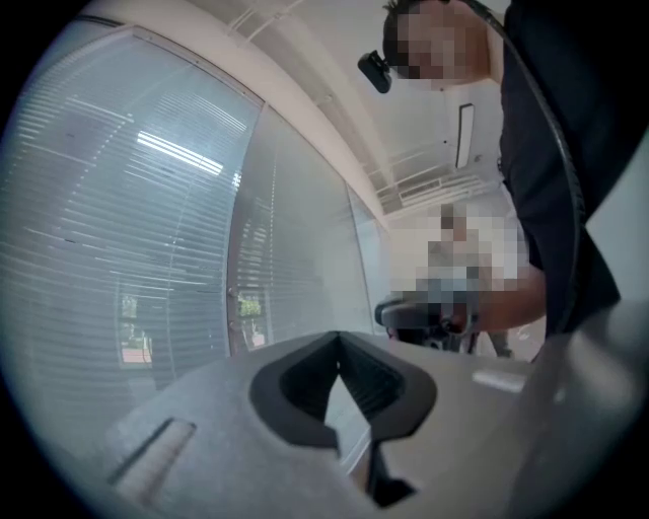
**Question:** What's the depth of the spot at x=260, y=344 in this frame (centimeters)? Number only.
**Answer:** 39.6

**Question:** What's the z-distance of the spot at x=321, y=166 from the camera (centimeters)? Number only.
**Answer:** 106.5

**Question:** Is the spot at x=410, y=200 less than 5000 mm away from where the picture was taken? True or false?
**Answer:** true

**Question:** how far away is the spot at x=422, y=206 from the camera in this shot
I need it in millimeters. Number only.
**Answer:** 2524

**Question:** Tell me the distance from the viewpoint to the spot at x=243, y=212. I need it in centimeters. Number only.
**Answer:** 46.5

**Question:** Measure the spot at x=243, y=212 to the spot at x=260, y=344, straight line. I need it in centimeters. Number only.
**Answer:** 42.4

